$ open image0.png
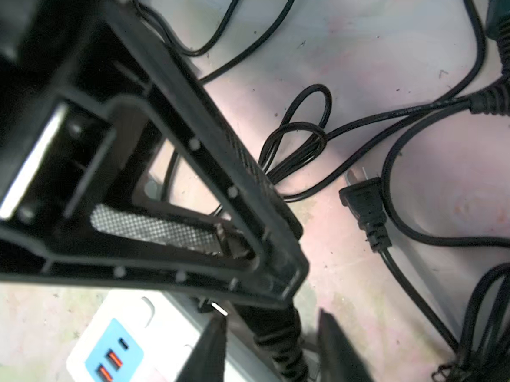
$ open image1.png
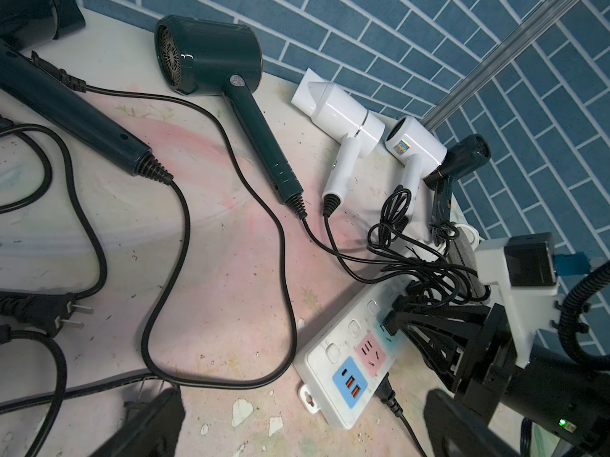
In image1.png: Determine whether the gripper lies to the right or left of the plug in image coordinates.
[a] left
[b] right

[b] right

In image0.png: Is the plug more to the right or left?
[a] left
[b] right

[b] right

